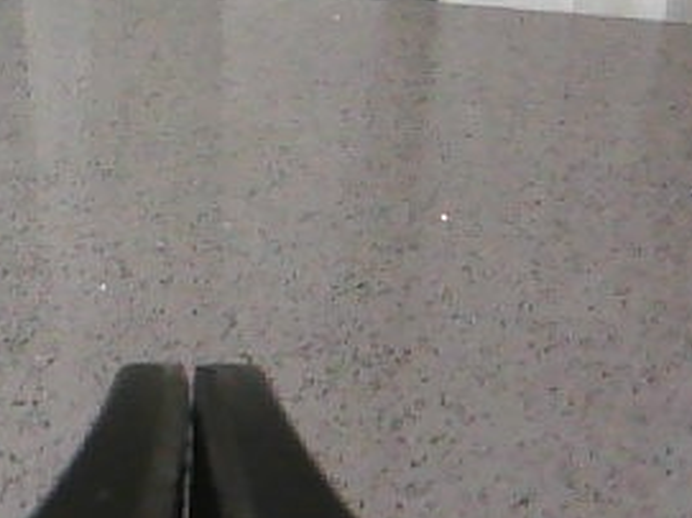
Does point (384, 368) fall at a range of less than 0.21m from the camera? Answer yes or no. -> no
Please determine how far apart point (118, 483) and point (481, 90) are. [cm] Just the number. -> 58.0
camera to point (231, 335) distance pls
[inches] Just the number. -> 18.4
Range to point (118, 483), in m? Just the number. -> 0.090
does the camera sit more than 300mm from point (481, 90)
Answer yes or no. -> yes
